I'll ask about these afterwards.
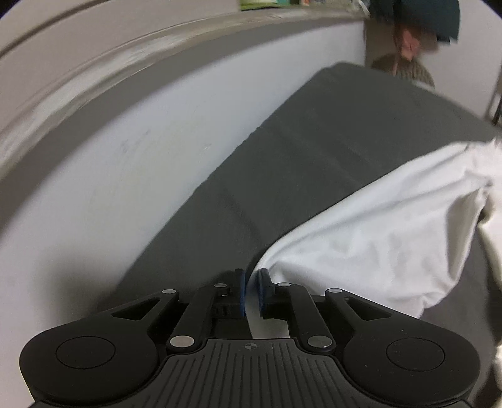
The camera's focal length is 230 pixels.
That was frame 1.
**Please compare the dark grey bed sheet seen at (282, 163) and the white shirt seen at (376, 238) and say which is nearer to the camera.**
white shirt

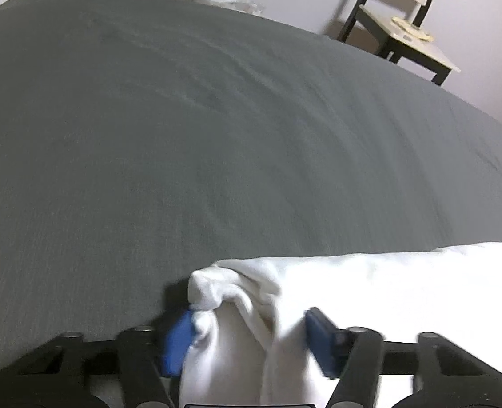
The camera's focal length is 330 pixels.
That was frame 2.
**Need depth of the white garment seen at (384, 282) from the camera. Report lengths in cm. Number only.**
18.4

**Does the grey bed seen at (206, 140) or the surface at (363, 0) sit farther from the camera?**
surface at (363, 0)

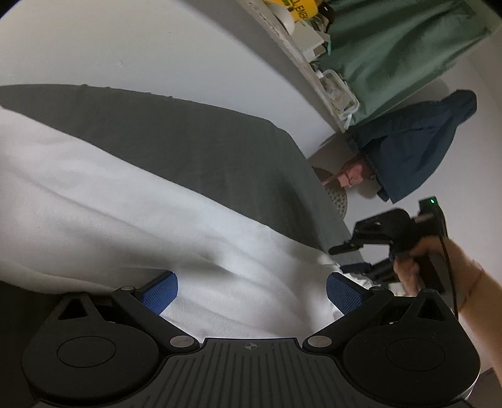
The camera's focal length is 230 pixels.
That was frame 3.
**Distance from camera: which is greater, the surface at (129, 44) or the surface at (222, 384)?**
surface at (129, 44)

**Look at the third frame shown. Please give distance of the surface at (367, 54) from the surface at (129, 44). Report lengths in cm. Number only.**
124.7

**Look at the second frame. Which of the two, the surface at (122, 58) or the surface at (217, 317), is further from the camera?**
surface at (122, 58)

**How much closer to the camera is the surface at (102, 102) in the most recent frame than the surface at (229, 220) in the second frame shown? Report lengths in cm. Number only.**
6.6

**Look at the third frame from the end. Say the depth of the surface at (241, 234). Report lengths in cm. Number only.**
20.2

